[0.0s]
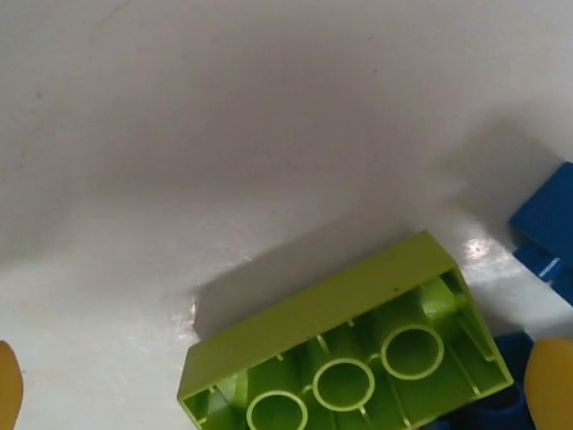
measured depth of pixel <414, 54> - 10.9 cm
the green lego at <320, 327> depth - 10.5 cm
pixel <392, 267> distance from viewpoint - 11.3 cm
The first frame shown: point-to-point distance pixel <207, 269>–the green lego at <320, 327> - 3.3 cm
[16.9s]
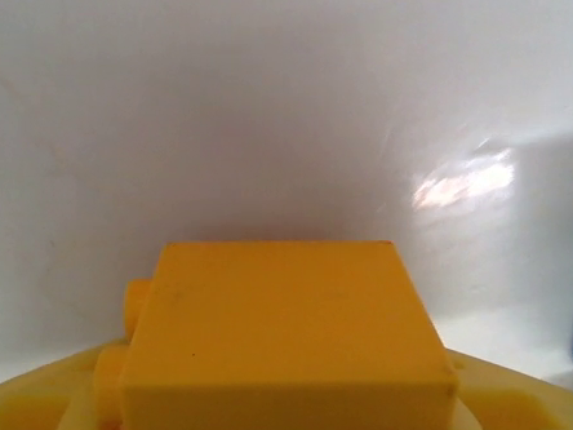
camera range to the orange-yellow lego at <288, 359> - 6.1 cm
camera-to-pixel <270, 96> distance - 8.5 cm
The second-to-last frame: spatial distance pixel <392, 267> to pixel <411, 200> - 1.7 cm
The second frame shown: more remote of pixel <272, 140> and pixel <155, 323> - pixel <272, 140>
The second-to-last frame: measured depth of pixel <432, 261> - 10.6 cm
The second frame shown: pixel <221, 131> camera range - 8.6 cm
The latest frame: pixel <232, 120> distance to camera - 8.6 cm
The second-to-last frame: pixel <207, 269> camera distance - 12.3 cm
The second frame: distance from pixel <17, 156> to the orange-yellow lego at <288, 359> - 5.9 cm
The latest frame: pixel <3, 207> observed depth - 8.8 cm
